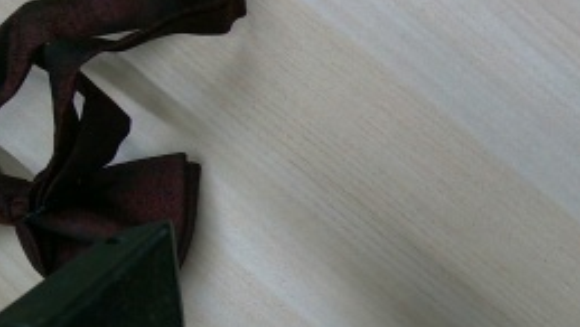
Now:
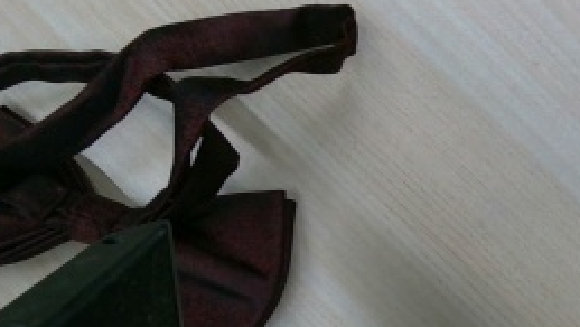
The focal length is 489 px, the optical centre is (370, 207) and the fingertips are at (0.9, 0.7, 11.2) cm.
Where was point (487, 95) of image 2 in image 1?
[377, 44]
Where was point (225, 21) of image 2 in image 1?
out of view
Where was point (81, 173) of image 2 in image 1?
out of view
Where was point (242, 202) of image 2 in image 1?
[145, 169]
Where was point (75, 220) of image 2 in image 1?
out of view
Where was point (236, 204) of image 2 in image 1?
[139, 171]
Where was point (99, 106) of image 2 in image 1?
out of view
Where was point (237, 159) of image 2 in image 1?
[128, 123]
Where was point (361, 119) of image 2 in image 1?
[258, 79]
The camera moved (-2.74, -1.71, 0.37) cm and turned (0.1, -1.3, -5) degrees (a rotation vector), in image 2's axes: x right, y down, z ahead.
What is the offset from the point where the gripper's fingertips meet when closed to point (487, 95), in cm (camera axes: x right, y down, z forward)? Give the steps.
In image 1: (377, 44)
Lens distortion: small
With the camera's turn undone = (377, 44) rotated by (-0.1, 1.3, 5) degrees = (402, 47)
Shift in x = 402 - 487 = -85 px
Pixels from centre = 402 - 370 = 32 px
Depth = (focal length · move right - pixels from centre · move ahead) / shift = (489 · (-2.74) - 32 · 0.37) / (-85) = (-1339.86 - 11.84) / (-85) = -1351.7 / (-85) = 15.9 cm
Right of the camera = (x - centre x) · depth / focal length = (487 - 370) · 15.9 / 489 = 3.8 cm
Down from the camera = (y - centre y) · depth / focal length = (95 - 207) · 15.9 / 489 = -3.6 cm
From the fingertips = (right, down, depth) - fingertips = (3.8, -3.6, 15.9) - (0.9, 0.7, 11.2) = (2.9, -4.3, 4.7) cm
Between the fingers? no
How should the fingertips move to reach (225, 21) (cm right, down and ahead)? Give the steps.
In image 1: out of view, so can't triangulate
Estimated depth ≈ 14.8 cm
Right of the camera = (x - centre x) · depth / focal length = (225 - 370) · 14.8 / 489 = -4.4 cm
Down from the camera = (y - centre y) · depth / focal length = (21 - 207) · 14.8 / 489 = -5.6 cm
From the fingertips = (right, down, depth) - fingertips = (-4.4, -5.6, 14.8) - (0.9, 0.7, 11.2) = (-5.3, -6.3, 3.6) cm
Between the fingers? no
